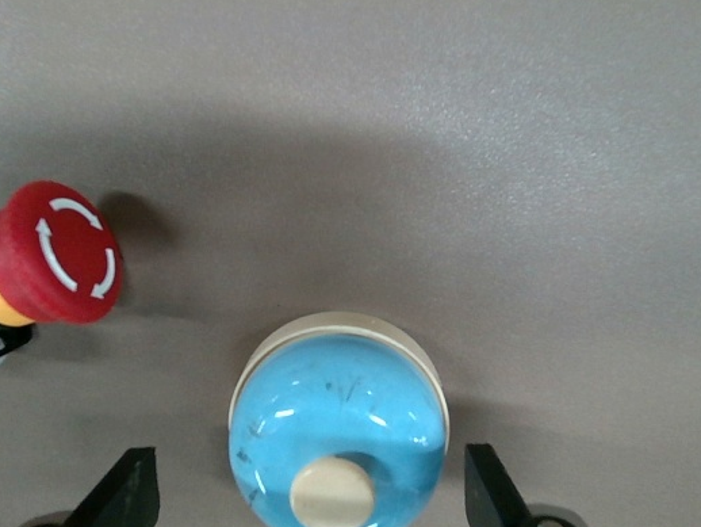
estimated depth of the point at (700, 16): 13.8 centimetres
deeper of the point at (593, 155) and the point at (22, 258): The point at (593, 155)
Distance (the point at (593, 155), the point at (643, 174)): 1.5 centimetres
